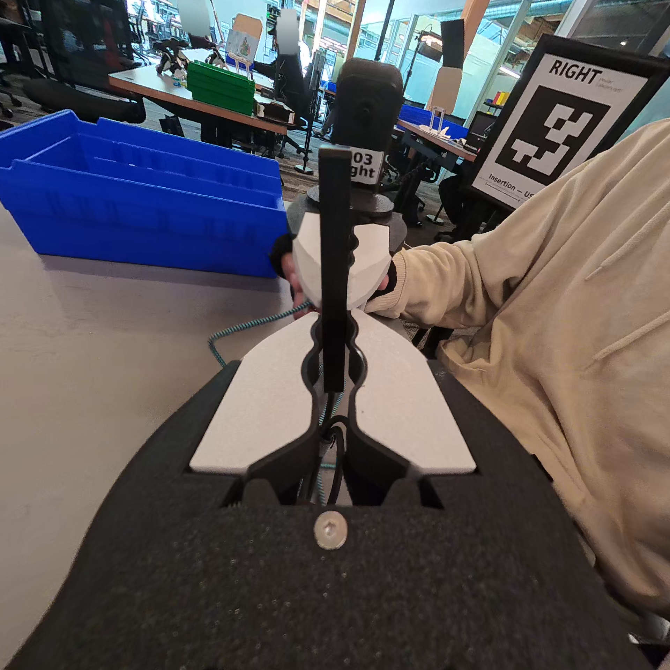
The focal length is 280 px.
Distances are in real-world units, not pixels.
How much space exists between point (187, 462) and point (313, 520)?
0.033 metres

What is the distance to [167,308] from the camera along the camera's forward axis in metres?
0.307

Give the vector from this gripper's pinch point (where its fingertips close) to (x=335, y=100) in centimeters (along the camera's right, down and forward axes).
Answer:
(0.1, -15.5, 5.4)

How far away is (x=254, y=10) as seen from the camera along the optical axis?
4.550 m

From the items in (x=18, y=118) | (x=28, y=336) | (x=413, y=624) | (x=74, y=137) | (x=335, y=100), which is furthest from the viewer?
(x=18, y=118)

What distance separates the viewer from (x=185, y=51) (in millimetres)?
2072

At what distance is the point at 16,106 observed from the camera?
8.276ft

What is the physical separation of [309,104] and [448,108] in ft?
6.304

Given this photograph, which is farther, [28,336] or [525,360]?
[525,360]

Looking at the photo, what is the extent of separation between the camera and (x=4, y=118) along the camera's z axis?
2.313 m

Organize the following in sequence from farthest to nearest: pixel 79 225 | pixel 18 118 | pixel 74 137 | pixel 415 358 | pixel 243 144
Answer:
pixel 18 118, pixel 243 144, pixel 74 137, pixel 79 225, pixel 415 358

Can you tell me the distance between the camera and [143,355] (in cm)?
25.7

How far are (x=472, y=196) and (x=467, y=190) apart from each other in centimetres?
2.3

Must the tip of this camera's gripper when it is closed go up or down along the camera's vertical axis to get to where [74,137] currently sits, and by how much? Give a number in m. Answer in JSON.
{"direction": "up", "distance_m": 0.258}

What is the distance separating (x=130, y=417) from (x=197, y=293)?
6.51 inches

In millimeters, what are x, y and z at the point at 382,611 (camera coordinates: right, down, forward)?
(7, 40, 40)

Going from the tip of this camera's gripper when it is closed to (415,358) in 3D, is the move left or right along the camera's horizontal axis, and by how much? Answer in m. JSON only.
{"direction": "right", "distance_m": 0.029}

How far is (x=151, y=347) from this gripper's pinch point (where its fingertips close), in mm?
212

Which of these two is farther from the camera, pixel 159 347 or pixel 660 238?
pixel 660 238

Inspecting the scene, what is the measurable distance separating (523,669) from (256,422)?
6.1 centimetres

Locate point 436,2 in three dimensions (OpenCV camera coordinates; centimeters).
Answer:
(153.8, -503.2, 425.1)

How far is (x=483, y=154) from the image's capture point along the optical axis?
2.348 ft

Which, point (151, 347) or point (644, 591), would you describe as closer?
point (151, 347)

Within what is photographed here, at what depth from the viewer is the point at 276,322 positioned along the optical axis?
0.337 metres

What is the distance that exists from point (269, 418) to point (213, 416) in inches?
0.59

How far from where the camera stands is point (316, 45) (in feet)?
15.508

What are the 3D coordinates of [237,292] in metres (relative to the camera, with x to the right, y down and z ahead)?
(-0.125, -0.054, 0.358)
